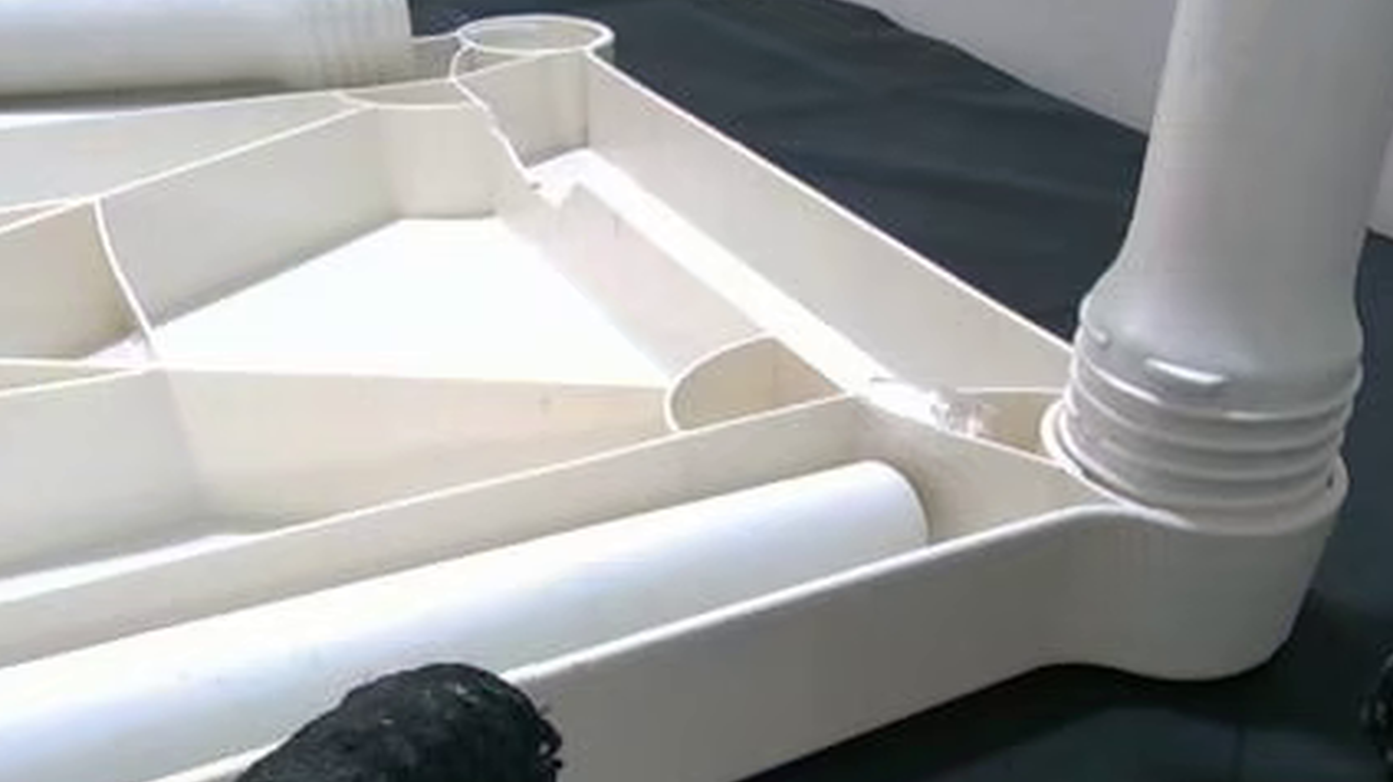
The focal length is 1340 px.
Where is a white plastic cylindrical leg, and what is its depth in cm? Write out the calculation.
Position in the image: (1220, 340)
Edges: (1157, 109), (1379, 169)
Apparent size = √((1379 − 1157)² + (169 − 109)²) = 230 px
Physical size ≈ 3.8 cm
Distance from the camera = focal length × physical size ÷ apparent size = 1340 × 3.8 ÷ 230 = 22.1 cm
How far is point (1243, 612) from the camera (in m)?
0.254
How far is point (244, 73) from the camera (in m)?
0.423
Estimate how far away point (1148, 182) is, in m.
0.231
